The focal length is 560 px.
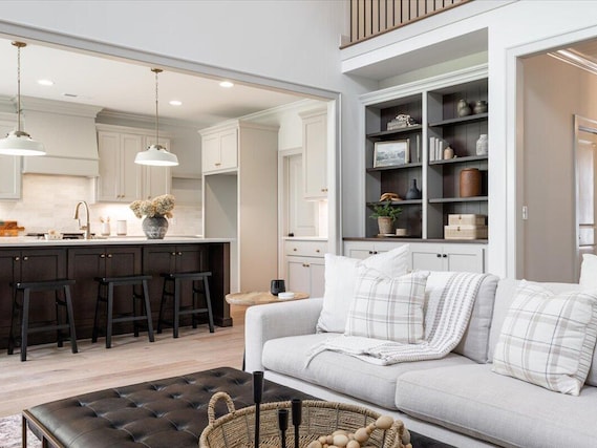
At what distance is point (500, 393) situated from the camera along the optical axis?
1931 millimetres

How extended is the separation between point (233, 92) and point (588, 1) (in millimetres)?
4449

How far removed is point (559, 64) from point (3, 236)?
22.9 feet

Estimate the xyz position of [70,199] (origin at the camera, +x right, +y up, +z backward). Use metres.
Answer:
(-3.37, 0.36, -8.33)

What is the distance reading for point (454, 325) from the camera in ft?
8.59

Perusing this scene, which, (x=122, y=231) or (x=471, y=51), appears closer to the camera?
(x=471, y=51)

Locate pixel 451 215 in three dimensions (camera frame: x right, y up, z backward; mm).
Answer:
(1333, 73, -4824)

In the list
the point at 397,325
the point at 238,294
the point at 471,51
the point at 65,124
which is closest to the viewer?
the point at 397,325

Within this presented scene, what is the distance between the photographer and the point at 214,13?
472cm

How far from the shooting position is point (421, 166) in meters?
5.42

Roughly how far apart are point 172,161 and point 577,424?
17.7ft

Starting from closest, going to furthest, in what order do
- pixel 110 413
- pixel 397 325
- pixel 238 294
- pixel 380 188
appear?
pixel 110 413, pixel 397 325, pixel 238 294, pixel 380 188

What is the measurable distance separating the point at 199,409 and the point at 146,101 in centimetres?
653

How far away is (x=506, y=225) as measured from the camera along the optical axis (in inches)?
169

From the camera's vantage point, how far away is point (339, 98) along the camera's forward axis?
566cm

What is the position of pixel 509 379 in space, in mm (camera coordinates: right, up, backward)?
(795, -585, -2085)

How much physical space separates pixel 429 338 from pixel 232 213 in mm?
6825

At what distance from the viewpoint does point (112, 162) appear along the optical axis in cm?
839

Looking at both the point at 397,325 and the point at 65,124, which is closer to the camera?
the point at 397,325

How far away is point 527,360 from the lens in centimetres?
203

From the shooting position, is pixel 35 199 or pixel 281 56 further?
pixel 35 199

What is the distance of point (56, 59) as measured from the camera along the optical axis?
5.88m

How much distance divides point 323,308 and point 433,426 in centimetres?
114
